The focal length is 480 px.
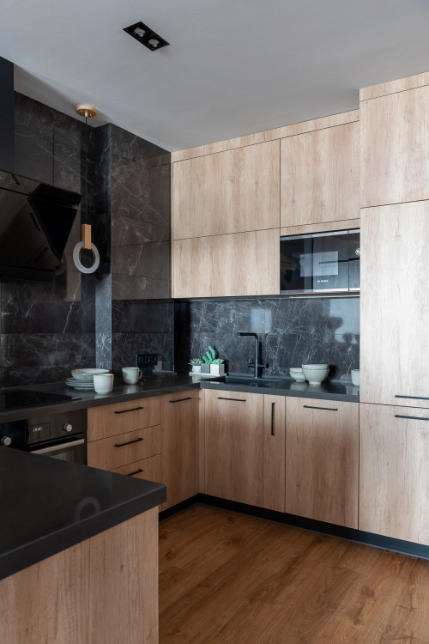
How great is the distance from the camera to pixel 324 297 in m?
3.44

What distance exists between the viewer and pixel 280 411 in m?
3.02

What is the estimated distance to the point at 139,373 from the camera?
322cm

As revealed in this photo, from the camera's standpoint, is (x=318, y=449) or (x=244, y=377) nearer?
(x=318, y=449)

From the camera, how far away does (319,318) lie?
11.4 ft

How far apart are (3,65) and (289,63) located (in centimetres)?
148

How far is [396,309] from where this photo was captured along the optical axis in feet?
8.80

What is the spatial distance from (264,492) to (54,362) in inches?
63.1

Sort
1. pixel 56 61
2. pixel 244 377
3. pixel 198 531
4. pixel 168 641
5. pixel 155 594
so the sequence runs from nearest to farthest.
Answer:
pixel 155 594, pixel 168 641, pixel 56 61, pixel 198 531, pixel 244 377

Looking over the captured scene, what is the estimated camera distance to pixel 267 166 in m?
3.34

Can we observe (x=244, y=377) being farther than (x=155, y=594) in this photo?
Yes

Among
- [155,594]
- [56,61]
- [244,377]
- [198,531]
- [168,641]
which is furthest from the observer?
[244,377]

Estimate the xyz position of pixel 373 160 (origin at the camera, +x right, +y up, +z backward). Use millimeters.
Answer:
(915, 930, -2758)

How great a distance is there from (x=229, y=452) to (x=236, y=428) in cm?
19

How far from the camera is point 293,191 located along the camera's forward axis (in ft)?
10.5

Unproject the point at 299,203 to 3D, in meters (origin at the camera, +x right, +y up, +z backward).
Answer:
(0.56, 0.78, -3.19)

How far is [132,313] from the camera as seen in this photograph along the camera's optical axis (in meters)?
3.51

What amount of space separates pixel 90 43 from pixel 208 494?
9.21 feet

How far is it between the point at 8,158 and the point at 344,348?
2403mm

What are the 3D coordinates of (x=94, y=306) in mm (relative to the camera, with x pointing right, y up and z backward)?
(-849, 107, -3402)

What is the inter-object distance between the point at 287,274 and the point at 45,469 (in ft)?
7.81

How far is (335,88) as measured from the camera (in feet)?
9.11

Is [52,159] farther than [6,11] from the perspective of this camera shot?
Yes
